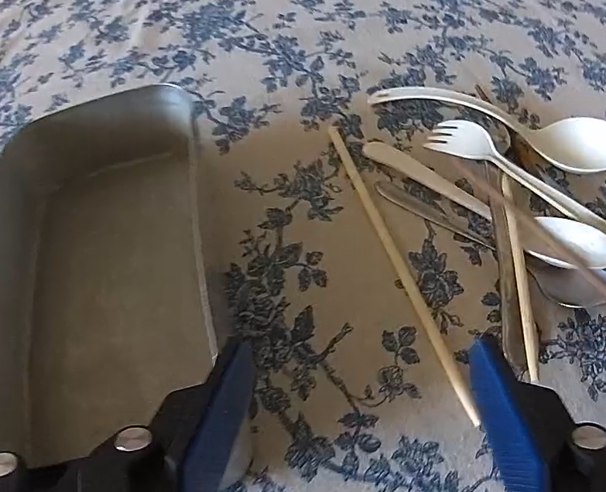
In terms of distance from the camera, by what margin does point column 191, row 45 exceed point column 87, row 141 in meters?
The distance from the camera to point column 191, row 45 exceeds that to point column 87, row 141 by 0.102 meters.
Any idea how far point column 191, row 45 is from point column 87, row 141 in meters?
The 3D distance between point column 191, row 45 and point column 87, row 141 comes to 0.152 meters.
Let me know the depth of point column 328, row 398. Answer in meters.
The camera's distance to point column 328, row 398 comes out to 0.201 meters.
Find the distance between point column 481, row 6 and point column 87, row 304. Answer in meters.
As the crow flies, point column 481, row 6 to point column 87, row 304 is 0.413 meters.
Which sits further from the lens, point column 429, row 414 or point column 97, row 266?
Of point column 97, row 266 and point column 429, row 414, the camera is farther from point column 97, row 266.
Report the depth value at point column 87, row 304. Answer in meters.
Point column 87, row 304 sits 0.237 meters from the camera.
